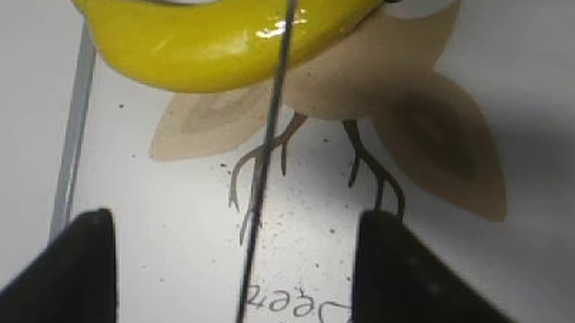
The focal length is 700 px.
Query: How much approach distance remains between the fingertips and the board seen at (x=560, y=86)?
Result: 14.4 cm
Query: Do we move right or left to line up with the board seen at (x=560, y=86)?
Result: right
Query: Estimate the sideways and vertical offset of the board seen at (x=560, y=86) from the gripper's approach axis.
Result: right 12.3 cm, down 2.3 cm
